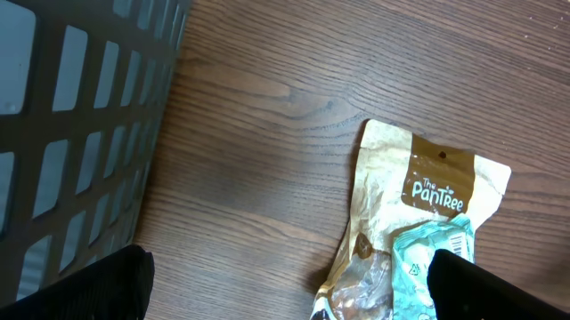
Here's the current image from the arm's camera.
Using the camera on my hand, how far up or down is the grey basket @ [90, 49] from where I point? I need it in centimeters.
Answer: Move 6.3 cm up.
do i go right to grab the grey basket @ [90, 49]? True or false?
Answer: false
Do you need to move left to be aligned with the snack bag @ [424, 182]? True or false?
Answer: false
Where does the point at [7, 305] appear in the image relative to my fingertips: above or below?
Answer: In the image, the point at [7, 305] is below the fingertips.
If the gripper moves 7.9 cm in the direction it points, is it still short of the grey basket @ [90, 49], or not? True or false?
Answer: false
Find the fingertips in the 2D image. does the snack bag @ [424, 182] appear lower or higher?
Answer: The snack bag @ [424, 182] is higher in the 2D image.
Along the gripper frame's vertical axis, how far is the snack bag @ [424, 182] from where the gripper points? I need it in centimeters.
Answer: Move the gripper 5.5 cm down.
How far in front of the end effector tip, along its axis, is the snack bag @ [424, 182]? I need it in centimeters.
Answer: About 14.5 cm.
